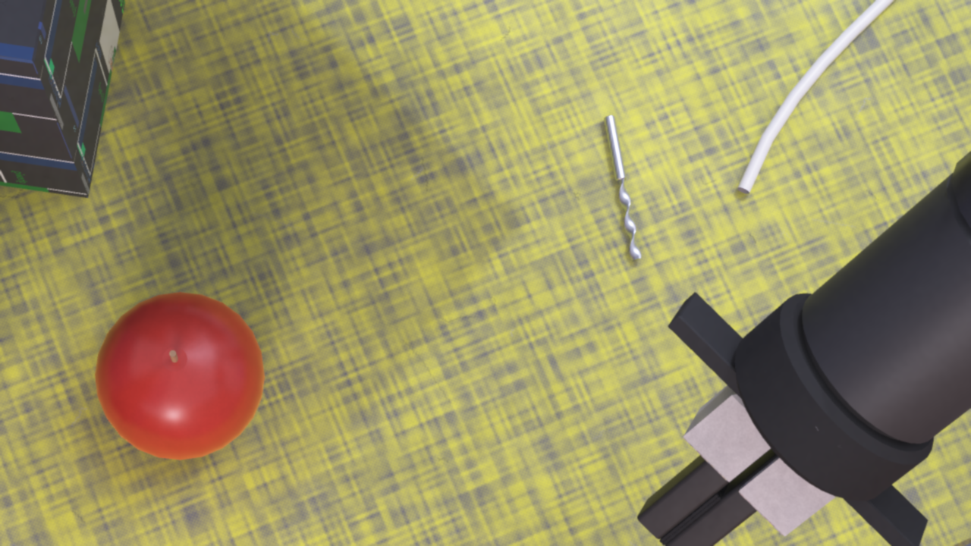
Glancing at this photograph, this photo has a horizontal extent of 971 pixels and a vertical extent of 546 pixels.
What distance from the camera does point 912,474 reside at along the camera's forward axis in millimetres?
837

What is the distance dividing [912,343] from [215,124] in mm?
371

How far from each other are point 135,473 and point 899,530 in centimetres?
32.8

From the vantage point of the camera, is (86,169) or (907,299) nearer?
(907,299)

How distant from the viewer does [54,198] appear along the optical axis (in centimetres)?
84.0

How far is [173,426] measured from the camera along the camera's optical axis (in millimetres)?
767

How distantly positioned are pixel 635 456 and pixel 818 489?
8.03 inches

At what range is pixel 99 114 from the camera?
83.9cm

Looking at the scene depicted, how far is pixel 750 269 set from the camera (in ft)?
2.80

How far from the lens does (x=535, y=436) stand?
2.721 feet

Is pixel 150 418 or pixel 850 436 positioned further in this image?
pixel 150 418

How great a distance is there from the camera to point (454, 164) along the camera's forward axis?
0.86 metres

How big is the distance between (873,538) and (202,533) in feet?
0.90

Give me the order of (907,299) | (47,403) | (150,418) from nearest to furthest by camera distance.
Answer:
1. (907,299)
2. (150,418)
3. (47,403)

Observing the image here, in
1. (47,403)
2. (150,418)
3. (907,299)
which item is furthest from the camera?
(47,403)

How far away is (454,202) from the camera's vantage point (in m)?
0.85

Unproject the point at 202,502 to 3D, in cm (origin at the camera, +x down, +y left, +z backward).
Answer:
(9.2, 11.4, -81.2)

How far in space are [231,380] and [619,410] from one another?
0.17 m

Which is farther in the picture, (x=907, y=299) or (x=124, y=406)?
(x=124, y=406)

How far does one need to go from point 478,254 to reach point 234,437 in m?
0.13

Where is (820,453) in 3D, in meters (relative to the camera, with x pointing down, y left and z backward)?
(0.054, -0.100, -0.600)

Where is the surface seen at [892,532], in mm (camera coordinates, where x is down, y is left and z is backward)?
(81, -127, -628)

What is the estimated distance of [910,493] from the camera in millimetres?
835
